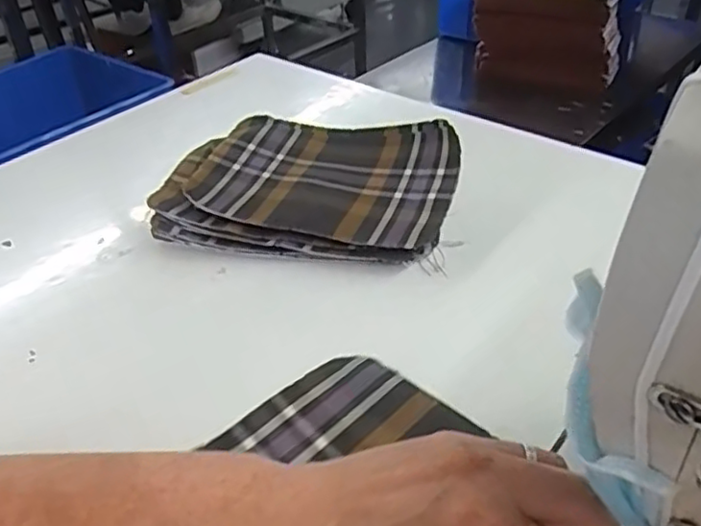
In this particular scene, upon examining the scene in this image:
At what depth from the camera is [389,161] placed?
1.684 feet

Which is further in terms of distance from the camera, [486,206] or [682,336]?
[486,206]

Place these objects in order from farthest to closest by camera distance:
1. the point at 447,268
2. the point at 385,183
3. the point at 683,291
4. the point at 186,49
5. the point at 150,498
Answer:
the point at 186,49
the point at 385,183
the point at 447,268
the point at 150,498
the point at 683,291

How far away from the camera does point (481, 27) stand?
4.162 feet

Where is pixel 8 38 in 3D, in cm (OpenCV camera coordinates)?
(-128.0, -83.8, 245.8)

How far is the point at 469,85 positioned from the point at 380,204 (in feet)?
3.093

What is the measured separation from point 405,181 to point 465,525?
0.304m

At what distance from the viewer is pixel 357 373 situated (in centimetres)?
36.8

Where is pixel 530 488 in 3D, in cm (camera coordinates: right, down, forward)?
(6.7, 8.4, 24.4)

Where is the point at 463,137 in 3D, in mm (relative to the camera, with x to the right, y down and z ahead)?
(84, -93, 487)

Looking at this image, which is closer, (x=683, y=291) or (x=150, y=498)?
(x=683, y=291)

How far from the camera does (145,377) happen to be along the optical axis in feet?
1.463

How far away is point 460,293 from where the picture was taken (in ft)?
1.391

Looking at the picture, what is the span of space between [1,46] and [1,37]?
76 millimetres

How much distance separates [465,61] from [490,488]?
1207 millimetres

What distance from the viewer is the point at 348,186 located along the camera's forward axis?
49.9 cm

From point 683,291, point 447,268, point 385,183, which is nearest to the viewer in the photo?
point 683,291

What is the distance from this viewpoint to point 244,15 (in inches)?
95.25

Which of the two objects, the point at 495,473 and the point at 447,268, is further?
the point at 447,268

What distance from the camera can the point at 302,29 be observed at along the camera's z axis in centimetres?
261.4

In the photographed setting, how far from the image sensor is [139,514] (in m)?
0.233

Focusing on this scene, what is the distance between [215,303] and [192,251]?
4.3cm

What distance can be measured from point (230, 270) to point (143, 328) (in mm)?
71
